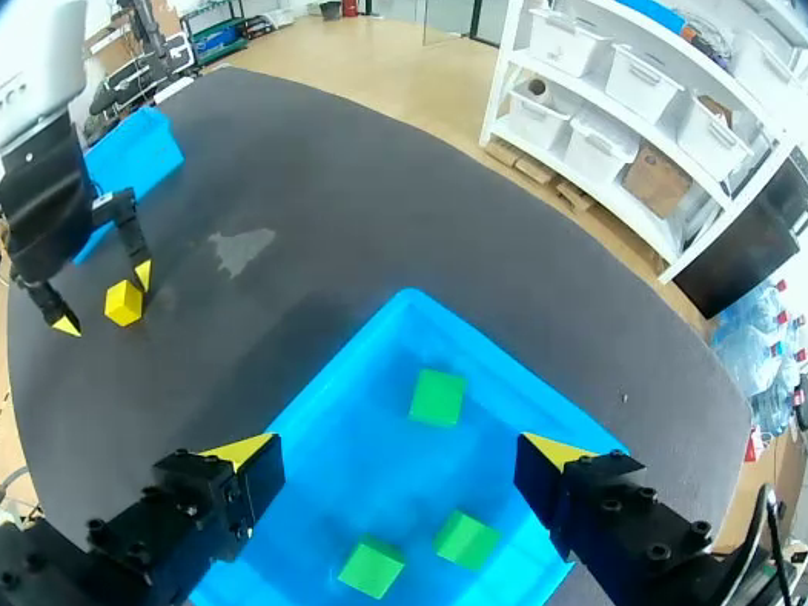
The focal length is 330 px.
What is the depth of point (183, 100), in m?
0.42
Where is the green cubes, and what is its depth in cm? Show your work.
Pixel: (435, 399)
Endpoints: (431, 423), (444, 373)
Span in the image = sqrt((444 - 431)^2 + (423 - 373)^2) = 52 px
Real span: about 3.3 cm
Depth = focal length * real span / span in the image = 330 * 3.3 / 52 = 20.9 cm
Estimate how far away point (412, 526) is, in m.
0.19
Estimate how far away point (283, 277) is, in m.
0.26
